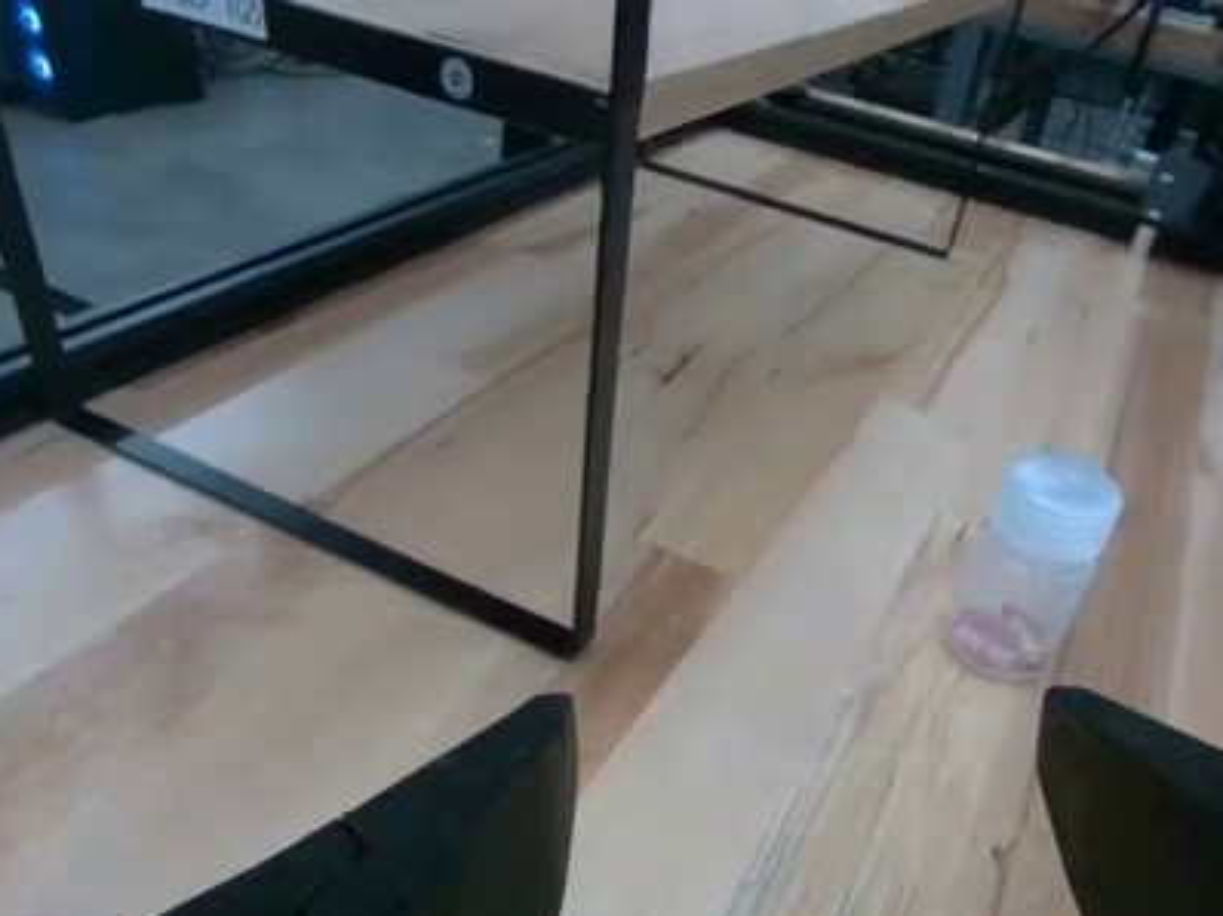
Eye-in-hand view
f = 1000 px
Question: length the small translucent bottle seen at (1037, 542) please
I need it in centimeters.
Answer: About 6.8 centimeters.

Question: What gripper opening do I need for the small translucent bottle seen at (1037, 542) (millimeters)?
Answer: About 35 millimeters.

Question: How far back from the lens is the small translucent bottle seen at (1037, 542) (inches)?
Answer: About 10.6 inches.

